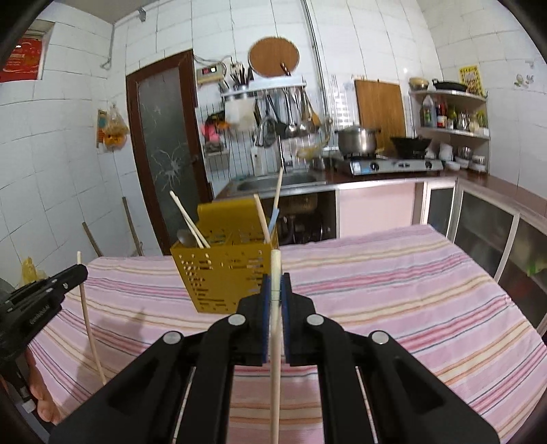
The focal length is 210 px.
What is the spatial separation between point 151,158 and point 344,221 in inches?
60.71

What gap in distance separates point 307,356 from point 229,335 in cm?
2.8

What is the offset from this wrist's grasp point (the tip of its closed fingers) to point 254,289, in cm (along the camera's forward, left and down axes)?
(16.2, 2.9, 5.7)

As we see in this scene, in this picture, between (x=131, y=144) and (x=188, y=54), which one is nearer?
(x=188, y=54)

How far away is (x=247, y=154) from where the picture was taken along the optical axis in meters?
1.468

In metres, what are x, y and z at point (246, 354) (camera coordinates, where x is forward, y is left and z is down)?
(0.062, 0.009, 0.045)

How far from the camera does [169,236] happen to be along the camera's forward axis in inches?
69.36

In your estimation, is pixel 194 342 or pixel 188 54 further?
pixel 188 54

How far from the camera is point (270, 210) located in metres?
1.120

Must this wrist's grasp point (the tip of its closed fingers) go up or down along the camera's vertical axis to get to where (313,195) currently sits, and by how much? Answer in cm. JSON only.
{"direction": "up", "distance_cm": 19.4}

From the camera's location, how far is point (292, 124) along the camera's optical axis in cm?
129.5

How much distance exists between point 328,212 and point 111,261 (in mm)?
1022

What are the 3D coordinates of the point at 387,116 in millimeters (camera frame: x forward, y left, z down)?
(1339, -901, -857)

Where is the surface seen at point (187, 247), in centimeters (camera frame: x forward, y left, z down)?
(30.1, 13.1, 3.4)

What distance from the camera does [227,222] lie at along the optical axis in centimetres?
33.6

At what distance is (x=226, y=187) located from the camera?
1247 mm

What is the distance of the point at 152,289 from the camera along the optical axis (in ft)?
1.259

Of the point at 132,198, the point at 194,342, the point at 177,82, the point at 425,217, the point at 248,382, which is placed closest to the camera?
the point at 194,342

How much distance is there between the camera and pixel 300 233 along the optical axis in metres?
1.443

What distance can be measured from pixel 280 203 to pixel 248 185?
248mm

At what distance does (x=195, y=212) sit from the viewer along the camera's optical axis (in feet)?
5.491

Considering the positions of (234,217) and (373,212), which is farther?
(373,212)

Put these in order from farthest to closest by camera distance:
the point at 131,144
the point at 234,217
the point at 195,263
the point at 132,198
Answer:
the point at 132,198 > the point at 131,144 > the point at 234,217 > the point at 195,263

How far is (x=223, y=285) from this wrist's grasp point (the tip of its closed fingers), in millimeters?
188

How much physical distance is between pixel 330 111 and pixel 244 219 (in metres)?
1.373

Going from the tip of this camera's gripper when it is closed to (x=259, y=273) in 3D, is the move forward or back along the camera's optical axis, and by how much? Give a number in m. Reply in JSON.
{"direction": "forward", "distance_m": 0.149}

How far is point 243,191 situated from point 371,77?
4.522ft
